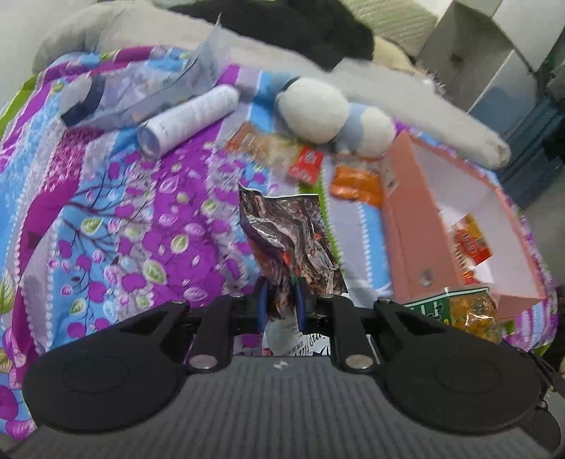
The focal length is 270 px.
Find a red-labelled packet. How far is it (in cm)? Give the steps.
Position in the image: (305, 164)
Opposite edges: (233, 133), (320, 171)
Size in the image = √((320 - 233)² + (171 - 133)²) = 95 px
Actual size ≈ 16.1 cm
Depth = focal length · actual size / size in the image = 270 · 16.1 / 95 = 45.8 cm
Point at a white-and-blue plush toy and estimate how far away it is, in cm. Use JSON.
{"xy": [328, 113], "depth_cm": 43.5}
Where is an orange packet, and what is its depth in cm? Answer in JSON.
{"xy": [357, 182], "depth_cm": 43.0}
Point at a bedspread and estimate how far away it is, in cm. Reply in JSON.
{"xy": [106, 219], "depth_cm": 26.0}
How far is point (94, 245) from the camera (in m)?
0.24
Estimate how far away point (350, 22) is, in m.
0.71
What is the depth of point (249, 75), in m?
0.49
